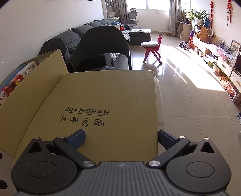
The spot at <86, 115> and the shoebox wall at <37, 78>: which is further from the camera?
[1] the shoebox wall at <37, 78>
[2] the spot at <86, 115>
1
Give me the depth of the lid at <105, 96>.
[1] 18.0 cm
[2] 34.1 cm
1
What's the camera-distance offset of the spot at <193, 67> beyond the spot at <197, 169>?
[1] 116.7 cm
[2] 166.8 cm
2
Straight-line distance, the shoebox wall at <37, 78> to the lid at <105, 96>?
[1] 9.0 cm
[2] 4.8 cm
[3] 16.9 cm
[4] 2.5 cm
3
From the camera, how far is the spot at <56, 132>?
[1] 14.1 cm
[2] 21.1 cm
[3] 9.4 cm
1
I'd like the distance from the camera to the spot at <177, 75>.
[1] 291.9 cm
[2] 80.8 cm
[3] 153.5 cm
3
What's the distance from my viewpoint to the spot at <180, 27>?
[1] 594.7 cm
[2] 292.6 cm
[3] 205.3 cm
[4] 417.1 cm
2
